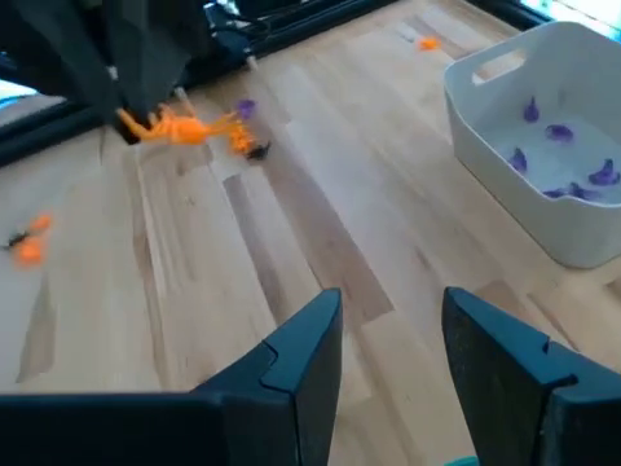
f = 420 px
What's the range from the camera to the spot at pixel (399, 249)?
0.348 m
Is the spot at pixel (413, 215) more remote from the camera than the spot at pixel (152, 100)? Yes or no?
Yes
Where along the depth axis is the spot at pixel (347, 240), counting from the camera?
0.370 m
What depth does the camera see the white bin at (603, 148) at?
0.345 m
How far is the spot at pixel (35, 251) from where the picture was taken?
0.470 m
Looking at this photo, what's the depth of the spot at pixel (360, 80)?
0.515 m
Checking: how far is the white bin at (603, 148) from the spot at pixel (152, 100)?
0.372 m
